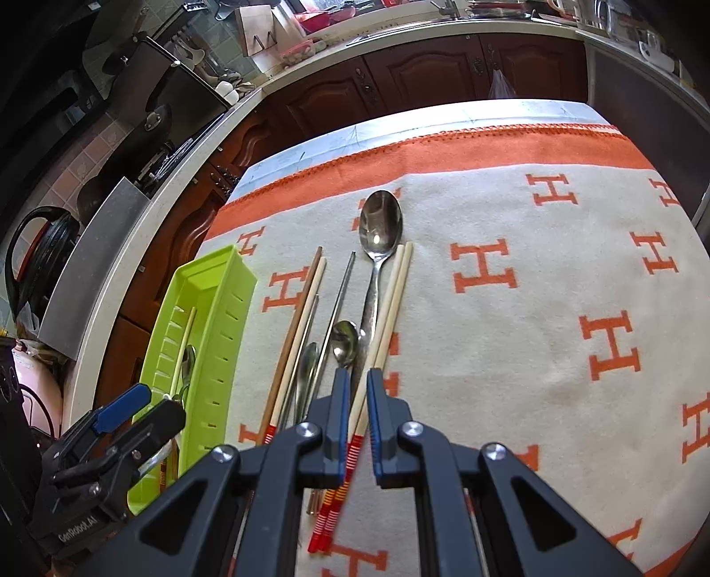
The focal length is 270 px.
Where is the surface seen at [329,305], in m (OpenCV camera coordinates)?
(-0.022, 0.000, 0.222)

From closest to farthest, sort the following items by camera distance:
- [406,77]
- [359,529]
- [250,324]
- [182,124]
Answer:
[359,529], [250,324], [406,77], [182,124]

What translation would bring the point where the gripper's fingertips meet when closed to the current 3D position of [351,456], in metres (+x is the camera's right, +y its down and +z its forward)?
(-0.004, 0.059, 0.025)

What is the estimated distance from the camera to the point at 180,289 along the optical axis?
286mm

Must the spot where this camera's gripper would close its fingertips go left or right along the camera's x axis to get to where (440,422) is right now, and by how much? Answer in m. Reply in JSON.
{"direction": "right", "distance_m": 0.050}

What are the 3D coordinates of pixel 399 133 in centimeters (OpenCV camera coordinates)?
(6.1, -24.3, 32.4)

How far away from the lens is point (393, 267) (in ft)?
0.700

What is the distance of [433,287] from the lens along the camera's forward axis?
0.192 m

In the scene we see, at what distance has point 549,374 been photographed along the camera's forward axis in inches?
5.18

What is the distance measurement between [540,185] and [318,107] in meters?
0.826

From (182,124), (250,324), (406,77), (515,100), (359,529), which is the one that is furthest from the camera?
(182,124)

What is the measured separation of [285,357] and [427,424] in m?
0.120

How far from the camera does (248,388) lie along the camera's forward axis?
0.215m

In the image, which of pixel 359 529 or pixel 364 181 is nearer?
pixel 359 529

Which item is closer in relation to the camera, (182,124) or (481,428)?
(481,428)

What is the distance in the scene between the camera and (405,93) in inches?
25.81

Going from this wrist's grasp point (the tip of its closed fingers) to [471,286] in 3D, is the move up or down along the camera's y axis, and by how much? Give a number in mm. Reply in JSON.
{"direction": "up", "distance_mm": 50}

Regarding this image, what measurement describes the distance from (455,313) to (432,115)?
0.330 metres

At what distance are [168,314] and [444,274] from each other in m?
0.300

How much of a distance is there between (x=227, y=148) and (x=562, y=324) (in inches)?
30.03

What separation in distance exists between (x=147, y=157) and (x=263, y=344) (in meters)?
0.748

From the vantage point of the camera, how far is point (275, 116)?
743mm

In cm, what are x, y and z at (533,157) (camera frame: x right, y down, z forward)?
(18.8, -15.7, 21.0)

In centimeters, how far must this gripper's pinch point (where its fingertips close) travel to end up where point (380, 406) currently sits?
3.6

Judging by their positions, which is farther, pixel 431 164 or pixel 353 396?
pixel 431 164

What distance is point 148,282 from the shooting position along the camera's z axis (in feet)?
1.273

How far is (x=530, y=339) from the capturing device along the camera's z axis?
0.480 feet
